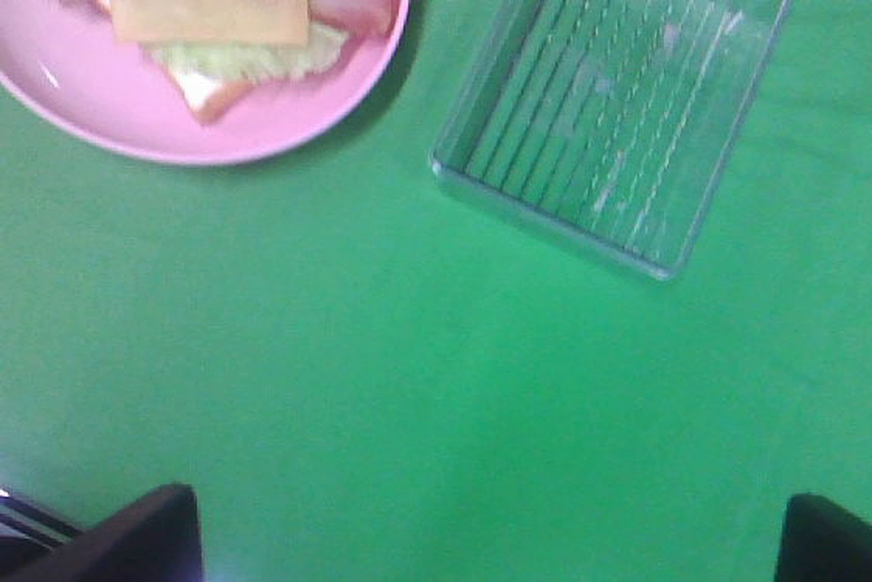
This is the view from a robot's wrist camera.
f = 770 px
tool-frame up/down offset to the pink plate at [95, 86] = Up 54 mm
the pink plate at [95, 86] lateral offset from jaws = Left 183 mm
the pink plate at [95, 86] depth along approach from fingertips = 290 mm
